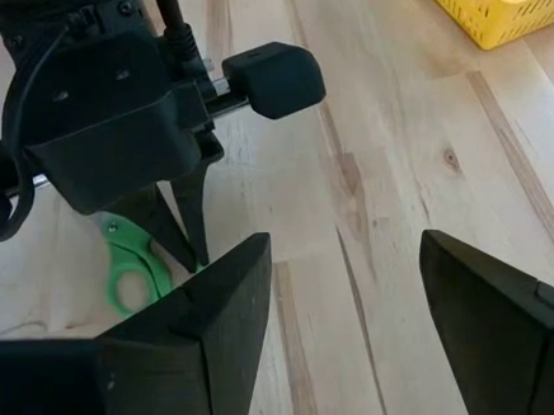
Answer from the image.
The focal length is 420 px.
the green scissors alignment move from the tool axis	Left by 12 centimeters, down by 7 centimeters.
the green scissors depth along approach from the fingertips	11 centimeters.
end effector advance needed to reach the yellow basket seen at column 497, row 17	21 centimeters.
fingertip-to-yellow basket lateral offset	Right by 11 centimeters.
